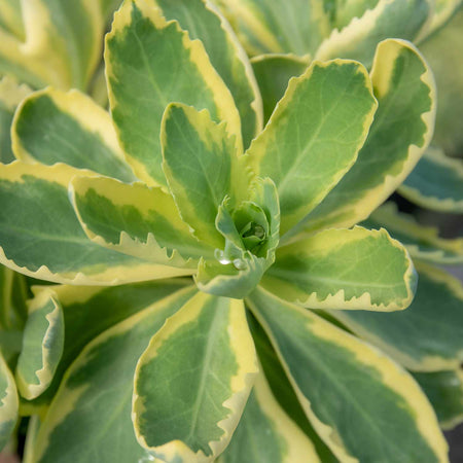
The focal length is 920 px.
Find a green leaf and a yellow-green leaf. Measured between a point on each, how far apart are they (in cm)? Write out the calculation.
Green leaf: pixel (384, 138), depth ~ 20.1 cm
Yellow-green leaf: pixel (314, 136), depth ~ 19.1 cm
Offset in the image plane ~ 1.6 cm
Depth offset = 20.1 - 19.1 = 1.0 cm
Total distance = sqrt(offset in the image plane**2 + depth offset**2) = sqrt(1.6**2 + 1.0**2) = 1.9 cm
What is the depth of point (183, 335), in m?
0.191
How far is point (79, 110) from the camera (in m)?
0.210
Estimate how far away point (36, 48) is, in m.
0.234
